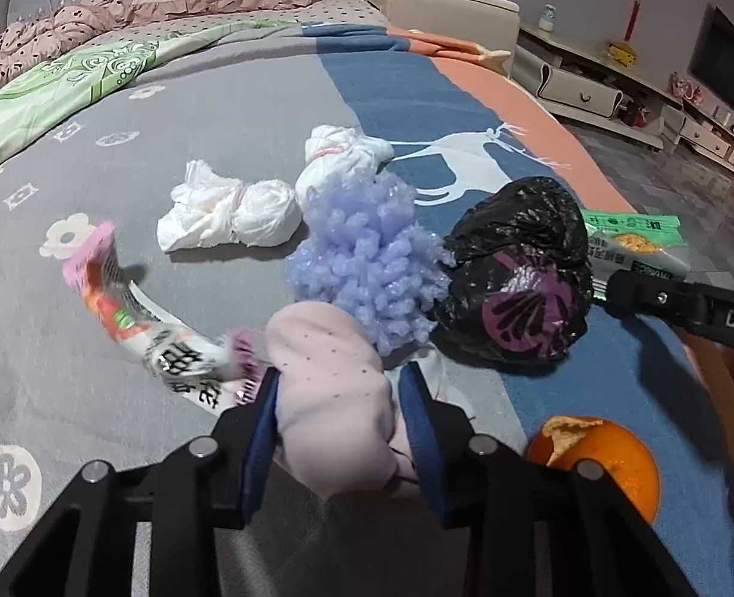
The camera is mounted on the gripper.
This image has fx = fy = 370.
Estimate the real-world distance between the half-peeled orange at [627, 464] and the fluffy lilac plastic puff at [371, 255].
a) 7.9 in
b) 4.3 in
b)
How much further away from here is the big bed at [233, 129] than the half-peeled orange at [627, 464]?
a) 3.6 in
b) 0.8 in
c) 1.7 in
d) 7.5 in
d)
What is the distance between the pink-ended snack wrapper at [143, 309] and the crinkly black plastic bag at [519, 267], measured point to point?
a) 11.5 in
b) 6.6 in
b)
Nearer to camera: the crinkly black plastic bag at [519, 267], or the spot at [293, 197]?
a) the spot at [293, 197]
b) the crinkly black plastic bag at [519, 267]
b)
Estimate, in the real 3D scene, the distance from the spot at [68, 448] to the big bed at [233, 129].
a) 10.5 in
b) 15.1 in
a)
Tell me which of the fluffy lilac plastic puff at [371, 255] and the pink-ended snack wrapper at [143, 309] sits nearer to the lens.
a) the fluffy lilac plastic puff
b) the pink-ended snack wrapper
a)
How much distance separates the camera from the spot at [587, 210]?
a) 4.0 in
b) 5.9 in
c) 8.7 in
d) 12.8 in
c)
